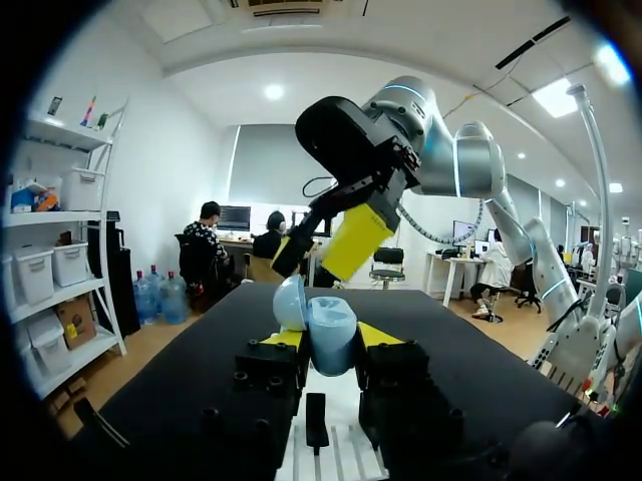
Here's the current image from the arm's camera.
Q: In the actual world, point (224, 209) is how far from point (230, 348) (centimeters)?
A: 268.3 cm
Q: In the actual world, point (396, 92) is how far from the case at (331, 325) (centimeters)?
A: 27.4 cm
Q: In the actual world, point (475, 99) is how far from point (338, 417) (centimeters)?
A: 250.6 cm
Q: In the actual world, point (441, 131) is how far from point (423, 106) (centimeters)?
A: 6.6 cm
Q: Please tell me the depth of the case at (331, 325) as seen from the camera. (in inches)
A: 4.0 in
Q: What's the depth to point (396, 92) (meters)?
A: 0.211 m
